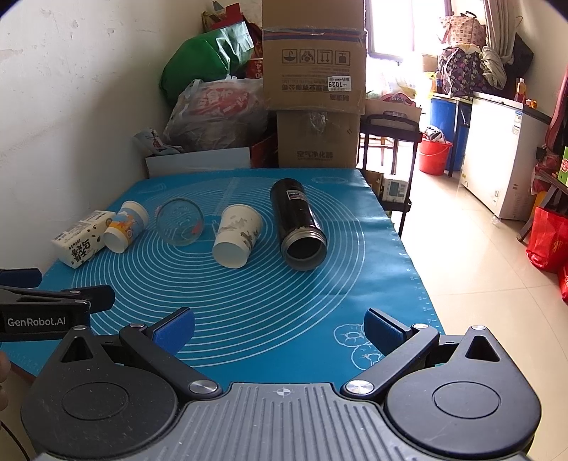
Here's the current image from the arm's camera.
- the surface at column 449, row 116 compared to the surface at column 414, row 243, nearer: the surface at column 414, row 243
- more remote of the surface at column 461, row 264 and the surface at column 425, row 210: the surface at column 425, row 210
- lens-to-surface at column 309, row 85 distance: 55 cm
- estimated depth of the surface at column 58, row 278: 35 cm
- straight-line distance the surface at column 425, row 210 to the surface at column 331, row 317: 146 cm
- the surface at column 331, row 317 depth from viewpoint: 29 cm
